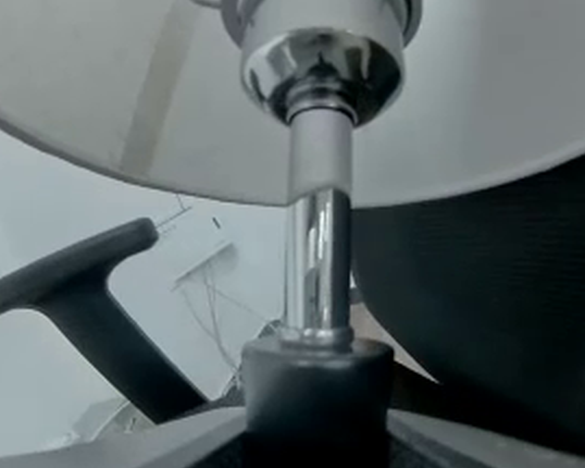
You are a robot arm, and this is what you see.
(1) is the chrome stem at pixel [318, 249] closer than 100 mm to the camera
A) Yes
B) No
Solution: A)
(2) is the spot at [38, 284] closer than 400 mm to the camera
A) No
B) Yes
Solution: B)
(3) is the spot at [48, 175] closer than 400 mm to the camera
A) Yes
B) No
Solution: B)
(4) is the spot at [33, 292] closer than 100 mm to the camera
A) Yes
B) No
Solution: B)
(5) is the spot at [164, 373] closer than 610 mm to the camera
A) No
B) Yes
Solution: B)
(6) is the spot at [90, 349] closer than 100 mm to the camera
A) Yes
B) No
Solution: B)
